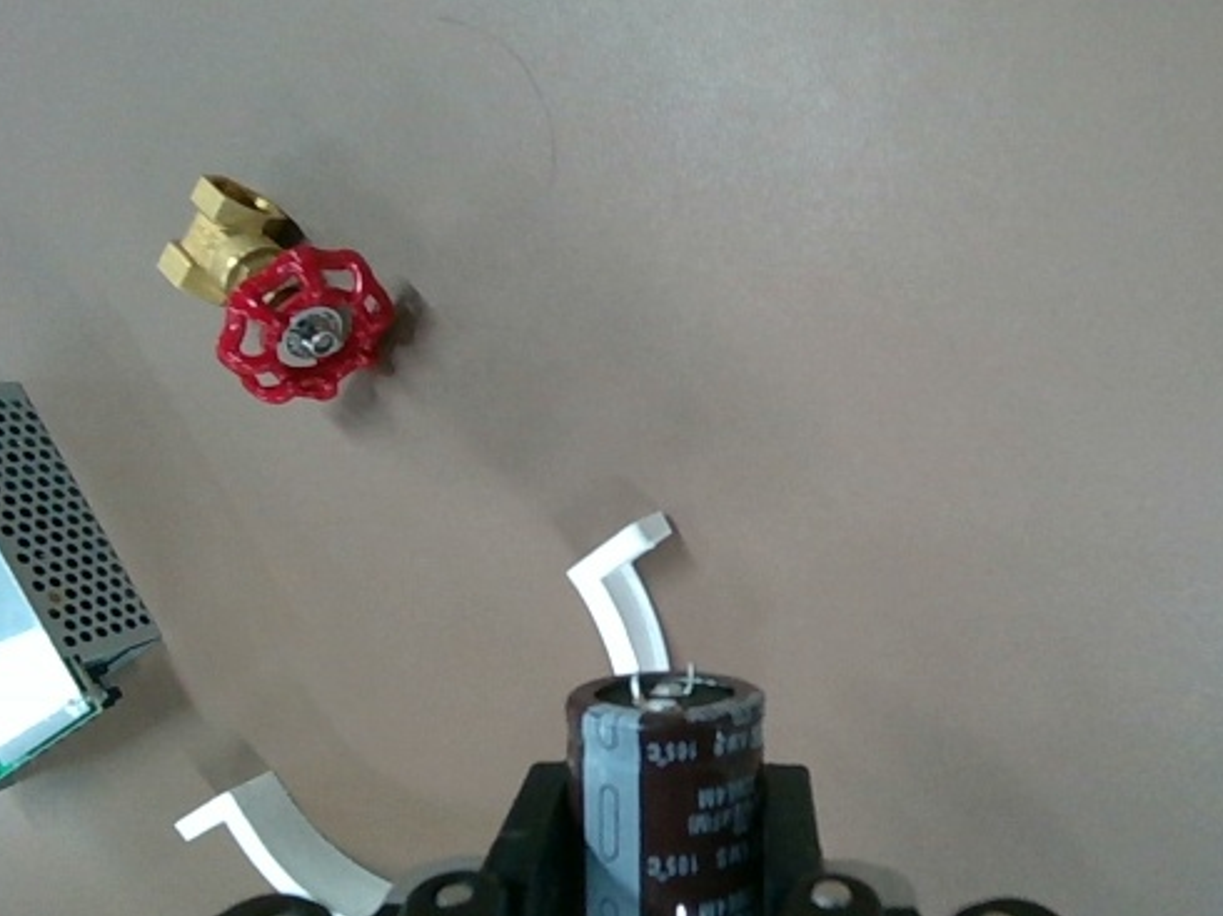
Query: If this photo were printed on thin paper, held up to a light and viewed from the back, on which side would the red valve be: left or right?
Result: Right
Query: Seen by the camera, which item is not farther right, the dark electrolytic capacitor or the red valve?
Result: The red valve
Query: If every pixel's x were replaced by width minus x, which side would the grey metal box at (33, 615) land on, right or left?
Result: Right
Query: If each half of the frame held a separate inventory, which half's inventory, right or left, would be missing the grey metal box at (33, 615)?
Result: Right
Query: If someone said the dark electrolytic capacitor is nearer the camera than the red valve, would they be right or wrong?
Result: Right
